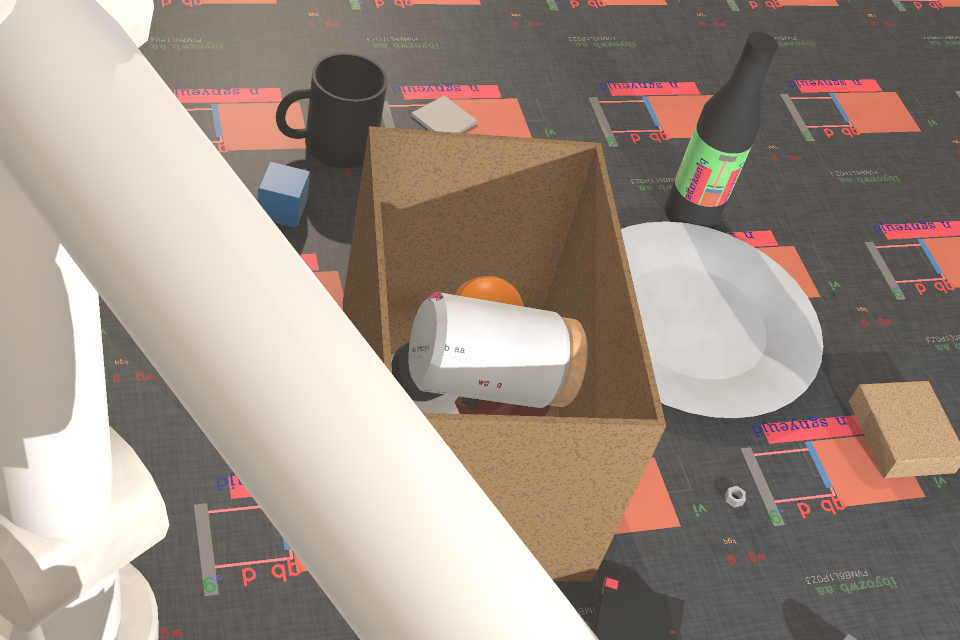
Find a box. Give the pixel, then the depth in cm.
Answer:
(906, 429), 123.8 cm

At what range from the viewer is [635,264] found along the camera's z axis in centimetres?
134.8

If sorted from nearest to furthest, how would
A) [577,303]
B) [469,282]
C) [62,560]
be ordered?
1. [62,560]
2. [469,282]
3. [577,303]

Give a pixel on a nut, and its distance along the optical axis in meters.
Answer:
(738, 493), 1.184 meters

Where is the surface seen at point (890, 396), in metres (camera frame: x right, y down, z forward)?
(0.393, 0.073, 1.262)

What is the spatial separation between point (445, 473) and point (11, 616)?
45.7 cm

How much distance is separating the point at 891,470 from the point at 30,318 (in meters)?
0.84

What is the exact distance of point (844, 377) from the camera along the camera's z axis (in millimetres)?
1307

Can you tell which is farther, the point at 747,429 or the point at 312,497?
the point at 747,429

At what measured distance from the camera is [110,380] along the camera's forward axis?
45.16 inches

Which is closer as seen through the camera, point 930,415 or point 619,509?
point 619,509

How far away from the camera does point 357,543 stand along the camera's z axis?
19.64 inches

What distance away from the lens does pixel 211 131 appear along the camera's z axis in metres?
1.38

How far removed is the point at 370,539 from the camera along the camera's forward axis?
0.50m

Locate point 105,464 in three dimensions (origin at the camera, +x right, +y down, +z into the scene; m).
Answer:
(-0.228, 0.088, 0.802)

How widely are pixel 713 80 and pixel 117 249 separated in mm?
1188

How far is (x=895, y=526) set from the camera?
1196mm

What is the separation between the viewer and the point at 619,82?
5.109 feet

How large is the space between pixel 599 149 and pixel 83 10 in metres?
0.64
